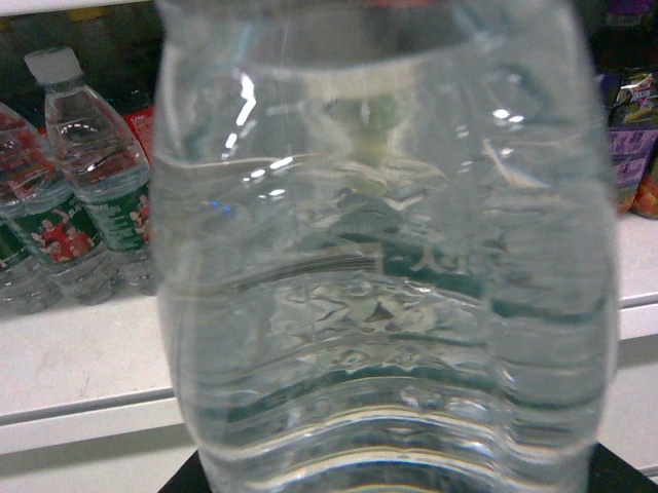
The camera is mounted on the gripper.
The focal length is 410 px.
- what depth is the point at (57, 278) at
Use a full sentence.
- Seen from the camera, the point at (57, 278) lies at a depth of 36.8 centimeters.
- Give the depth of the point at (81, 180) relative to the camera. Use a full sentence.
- The camera sees the point at (81, 180) at a depth of 31.9 centimeters.
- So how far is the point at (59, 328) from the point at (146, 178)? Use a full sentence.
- A string stretched from the point at (59, 328) to the point at (146, 178) would measure 17.8 centimeters.
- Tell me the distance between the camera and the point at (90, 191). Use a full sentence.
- The distance between the lens and the point at (90, 191) is 32.1 centimeters.
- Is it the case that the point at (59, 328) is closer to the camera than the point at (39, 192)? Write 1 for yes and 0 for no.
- 0
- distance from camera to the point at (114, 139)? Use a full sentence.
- The point at (114, 139) lies at roughly 32.7 centimeters from the camera.
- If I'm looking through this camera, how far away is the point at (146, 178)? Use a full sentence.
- The camera sees the point at (146, 178) at a depth of 35.7 centimeters.
